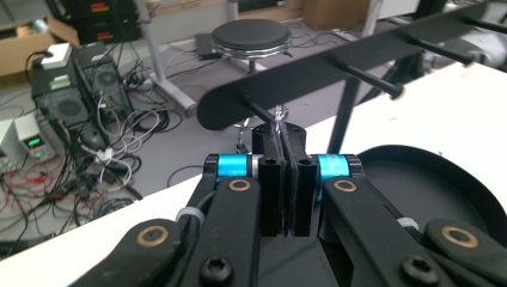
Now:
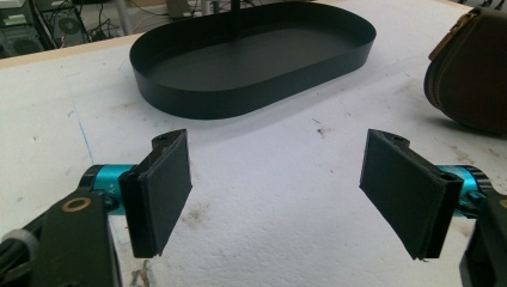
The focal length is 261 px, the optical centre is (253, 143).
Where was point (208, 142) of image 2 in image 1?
out of view
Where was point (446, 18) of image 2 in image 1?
out of view
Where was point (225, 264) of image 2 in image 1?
out of view
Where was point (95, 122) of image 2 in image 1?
out of view
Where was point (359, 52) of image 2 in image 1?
hidden
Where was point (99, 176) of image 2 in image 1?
on the gripper
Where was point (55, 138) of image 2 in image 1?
out of view
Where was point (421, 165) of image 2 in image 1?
on the gripper
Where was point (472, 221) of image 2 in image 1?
out of view
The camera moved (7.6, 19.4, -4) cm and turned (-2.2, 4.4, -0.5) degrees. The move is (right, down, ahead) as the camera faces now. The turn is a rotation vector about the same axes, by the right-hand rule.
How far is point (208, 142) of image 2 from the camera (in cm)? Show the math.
In image 1: out of view, so can't triangulate
Depth ≈ 20.9 cm
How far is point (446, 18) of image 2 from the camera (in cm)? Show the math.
In image 1: out of view, so can't triangulate
Depth ≈ 45.2 cm
